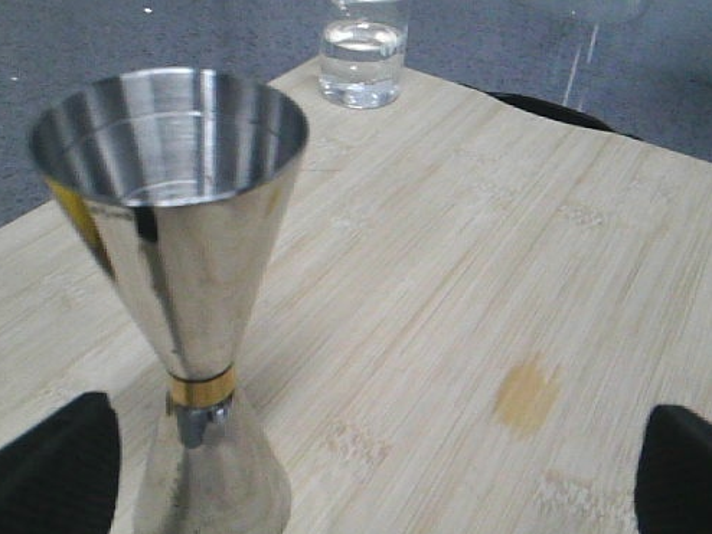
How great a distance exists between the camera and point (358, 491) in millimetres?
203

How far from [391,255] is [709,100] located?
0.294m

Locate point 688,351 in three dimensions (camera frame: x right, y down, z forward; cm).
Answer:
(11.9, 3.0, 25.2)

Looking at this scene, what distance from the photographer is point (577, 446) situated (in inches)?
8.60

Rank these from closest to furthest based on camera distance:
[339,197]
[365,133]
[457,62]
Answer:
[339,197] < [365,133] < [457,62]

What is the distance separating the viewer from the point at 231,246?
126 millimetres

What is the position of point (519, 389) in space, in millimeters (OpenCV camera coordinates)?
(54, 41, 235)

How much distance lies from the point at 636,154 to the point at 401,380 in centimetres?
20.0

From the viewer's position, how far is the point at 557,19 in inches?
21.70

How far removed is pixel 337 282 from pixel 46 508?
180mm

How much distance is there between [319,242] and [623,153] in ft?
0.567

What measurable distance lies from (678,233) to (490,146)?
10.0cm

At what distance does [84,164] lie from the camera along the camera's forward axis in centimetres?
13.1

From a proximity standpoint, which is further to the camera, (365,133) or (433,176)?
(365,133)

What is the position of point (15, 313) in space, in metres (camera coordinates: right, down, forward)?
(-0.116, 0.016, 0.250)

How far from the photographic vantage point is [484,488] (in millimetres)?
206

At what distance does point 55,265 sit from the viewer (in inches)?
10.62

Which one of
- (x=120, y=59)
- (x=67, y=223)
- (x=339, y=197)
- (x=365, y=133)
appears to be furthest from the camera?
(x=120, y=59)

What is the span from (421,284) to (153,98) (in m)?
0.152

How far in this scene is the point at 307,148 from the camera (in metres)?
0.344

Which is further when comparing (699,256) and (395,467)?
(699,256)

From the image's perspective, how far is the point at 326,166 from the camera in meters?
0.332

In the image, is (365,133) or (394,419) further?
(365,133)
